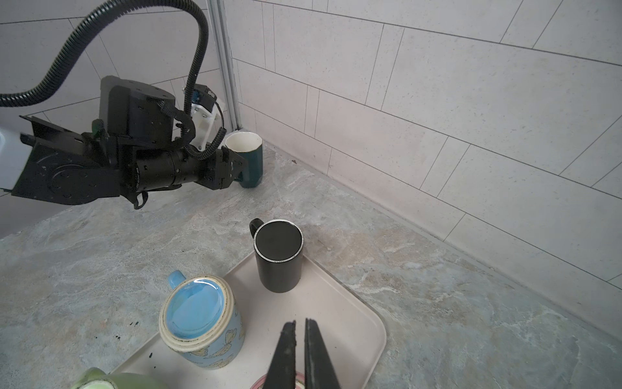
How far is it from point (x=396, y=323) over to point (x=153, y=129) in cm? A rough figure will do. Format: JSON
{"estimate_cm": 45}
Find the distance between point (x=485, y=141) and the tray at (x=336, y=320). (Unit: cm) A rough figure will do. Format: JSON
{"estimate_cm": 38}
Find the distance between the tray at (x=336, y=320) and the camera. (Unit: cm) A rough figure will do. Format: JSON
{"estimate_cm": 36}
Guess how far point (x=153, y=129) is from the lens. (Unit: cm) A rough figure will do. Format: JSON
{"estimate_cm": 27}
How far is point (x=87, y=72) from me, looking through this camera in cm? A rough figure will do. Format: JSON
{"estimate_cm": 48}
